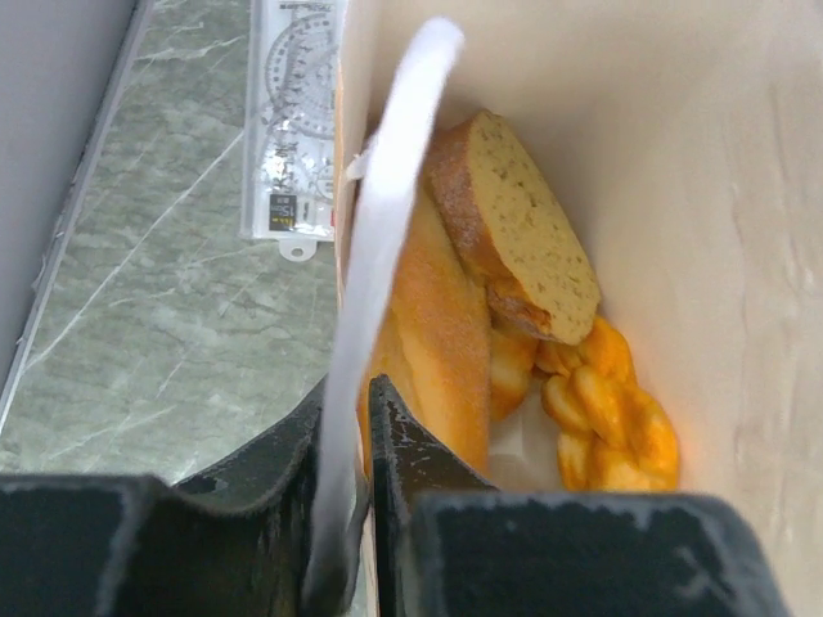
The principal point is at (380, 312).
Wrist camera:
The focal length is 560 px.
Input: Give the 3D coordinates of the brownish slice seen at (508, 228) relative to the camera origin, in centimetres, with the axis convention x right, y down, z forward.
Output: (5.4, -3.5, 23.3)
